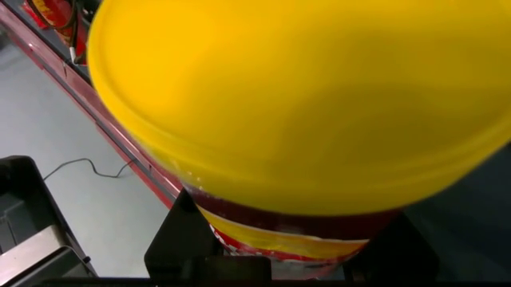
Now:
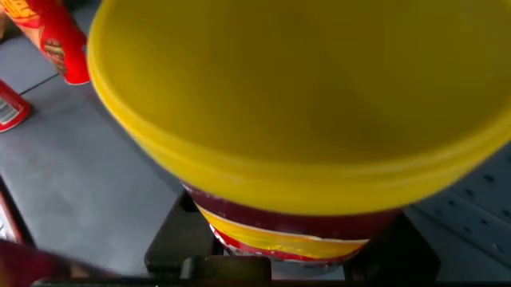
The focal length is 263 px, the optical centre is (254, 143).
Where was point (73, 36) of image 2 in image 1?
out of view
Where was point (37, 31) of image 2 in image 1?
out of view
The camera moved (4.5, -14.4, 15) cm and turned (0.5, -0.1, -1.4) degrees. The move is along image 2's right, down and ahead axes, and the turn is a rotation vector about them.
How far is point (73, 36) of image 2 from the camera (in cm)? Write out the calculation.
Match in image 1: out of view, so can't triangulate
Depth ≈ 35.6 cm
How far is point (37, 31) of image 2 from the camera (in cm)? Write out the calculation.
Match in image 1: out of view, so can't triangulate
Depth ≈ 33.1 cm
